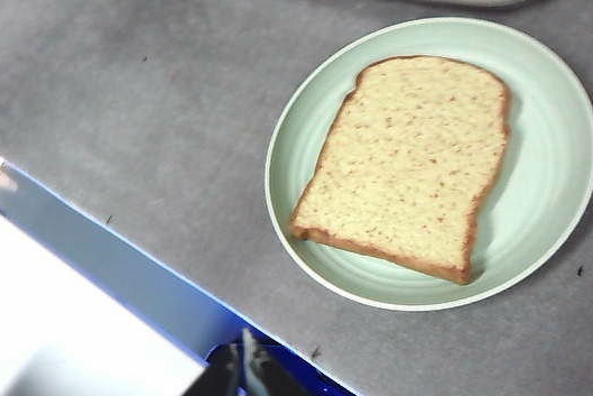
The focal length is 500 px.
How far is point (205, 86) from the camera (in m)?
0.431
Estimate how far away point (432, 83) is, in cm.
33.2
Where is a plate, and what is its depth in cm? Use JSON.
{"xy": [548, 203], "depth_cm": 29.5}
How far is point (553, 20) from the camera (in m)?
0.332
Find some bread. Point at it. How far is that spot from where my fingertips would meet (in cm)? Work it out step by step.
Where the fingertips would meet: at (243, 356), depth ≈ 13.4 cm
Bread: at (408, 159), depth ≈ 32.1 cm
Forward = object depth - fingertip depth = 32.1 - 13.4 = 18.7 cm
Right of the fingertips ≈ 10.4 cm
Down from the fingertips ≈ -8.9 cm
Distance = √(forward² + right² + down²) = √(18.7² + 10.4² + (-8.9)²) = 23.2 cm
